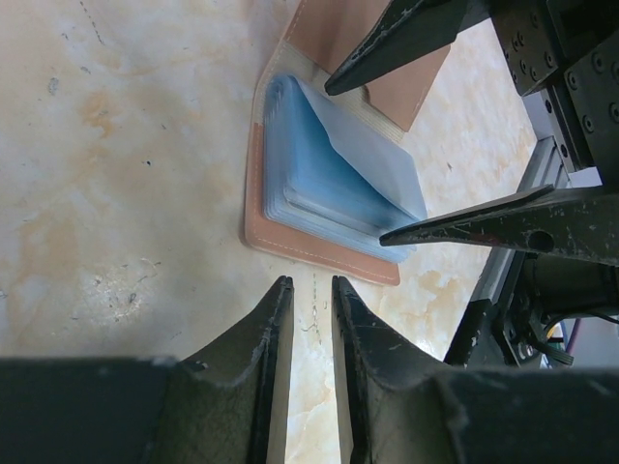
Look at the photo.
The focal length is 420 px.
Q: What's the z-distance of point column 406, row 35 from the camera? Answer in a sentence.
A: The distance from the camera to point column 406, row 35 comes out to 16.6 cm.
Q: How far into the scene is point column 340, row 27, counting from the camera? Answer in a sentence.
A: Point column 340, row 27 appears at a camera distance of 20.7 cm.
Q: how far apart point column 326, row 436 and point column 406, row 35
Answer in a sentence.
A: Going straight from point column 326, row 436 to point column 406, row 35 covers 17.1 cm.
